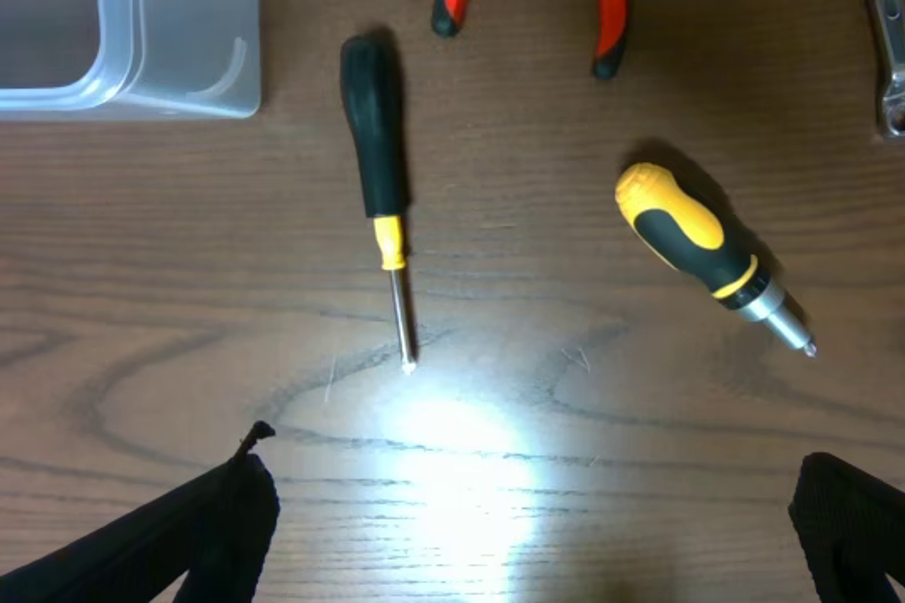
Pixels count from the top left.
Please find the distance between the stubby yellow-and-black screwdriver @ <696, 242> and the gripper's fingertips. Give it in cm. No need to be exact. 15
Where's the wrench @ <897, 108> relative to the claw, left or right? right
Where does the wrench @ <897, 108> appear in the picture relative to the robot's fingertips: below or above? above
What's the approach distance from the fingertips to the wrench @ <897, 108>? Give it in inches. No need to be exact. 7
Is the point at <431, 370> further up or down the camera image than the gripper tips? up
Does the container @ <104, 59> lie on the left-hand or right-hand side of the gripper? left
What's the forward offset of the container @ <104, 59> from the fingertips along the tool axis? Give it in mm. 93
